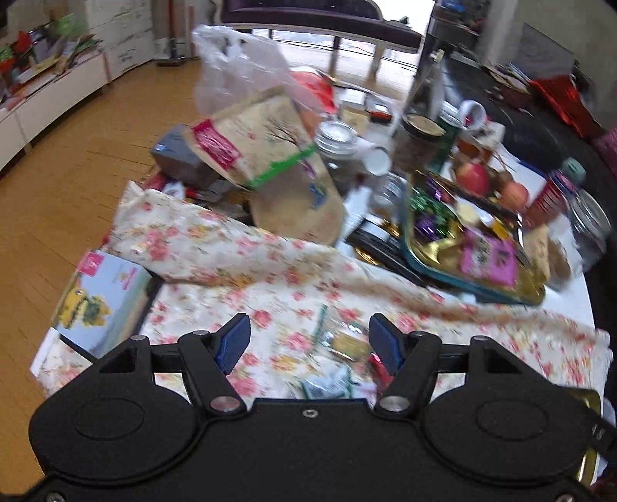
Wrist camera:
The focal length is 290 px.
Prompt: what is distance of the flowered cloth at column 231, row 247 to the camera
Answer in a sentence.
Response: I'd estimate 33.3 centimetres.

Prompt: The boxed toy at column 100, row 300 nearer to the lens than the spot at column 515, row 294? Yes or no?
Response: Yes

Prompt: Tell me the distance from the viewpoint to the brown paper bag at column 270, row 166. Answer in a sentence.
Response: I'd estimate 34.8 centimetres.

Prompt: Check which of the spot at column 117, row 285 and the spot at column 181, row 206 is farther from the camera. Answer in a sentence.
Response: The spot at column 181, row 206 lies farther out.

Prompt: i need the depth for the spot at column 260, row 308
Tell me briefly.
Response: 36.0 centimetres from the camera.

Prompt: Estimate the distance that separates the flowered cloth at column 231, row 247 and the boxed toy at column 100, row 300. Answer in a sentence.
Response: That's roughly 18.9 centimetres.

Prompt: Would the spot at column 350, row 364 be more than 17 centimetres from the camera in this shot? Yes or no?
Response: Yes

